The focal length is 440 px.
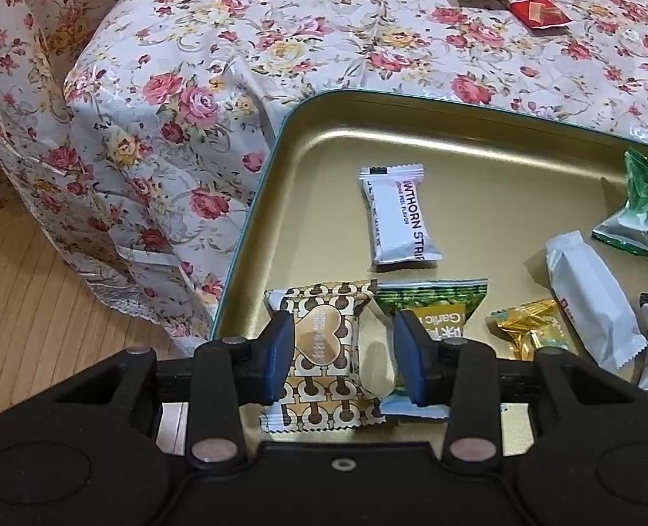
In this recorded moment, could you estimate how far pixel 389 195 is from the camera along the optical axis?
0.760 feet

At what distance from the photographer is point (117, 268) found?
0.478 metres

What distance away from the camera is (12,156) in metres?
0.326

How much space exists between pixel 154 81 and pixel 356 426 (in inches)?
9.68

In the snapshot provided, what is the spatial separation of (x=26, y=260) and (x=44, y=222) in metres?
0.584

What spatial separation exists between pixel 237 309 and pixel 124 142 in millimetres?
165

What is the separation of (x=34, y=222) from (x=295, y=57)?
3.062 feet

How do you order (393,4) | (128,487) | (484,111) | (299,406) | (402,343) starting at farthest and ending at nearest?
(393,4), (484,111), (299,406), (402,343), (128,487)

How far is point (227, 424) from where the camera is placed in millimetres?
70

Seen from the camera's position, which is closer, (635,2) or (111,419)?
(111,419)

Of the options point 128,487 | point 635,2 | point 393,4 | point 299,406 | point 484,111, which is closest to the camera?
point 128,487

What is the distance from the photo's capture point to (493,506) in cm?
5.0

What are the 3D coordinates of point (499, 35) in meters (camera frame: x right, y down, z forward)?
(0.134, -0.172, 0.283)

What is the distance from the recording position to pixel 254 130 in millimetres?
262

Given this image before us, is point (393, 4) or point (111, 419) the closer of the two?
point (111, 419)

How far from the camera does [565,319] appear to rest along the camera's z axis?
208mm

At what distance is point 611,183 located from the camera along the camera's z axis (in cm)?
24.9

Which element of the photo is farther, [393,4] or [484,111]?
[393,4]

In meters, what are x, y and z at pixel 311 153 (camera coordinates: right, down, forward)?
(-0.008, -0.066, 0.259)

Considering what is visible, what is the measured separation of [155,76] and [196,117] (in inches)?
1.95

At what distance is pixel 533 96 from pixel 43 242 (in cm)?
101.3

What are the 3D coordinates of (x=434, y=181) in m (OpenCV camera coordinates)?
(0.065, -0.048, 0.250)

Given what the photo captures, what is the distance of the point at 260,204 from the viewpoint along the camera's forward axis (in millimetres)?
208
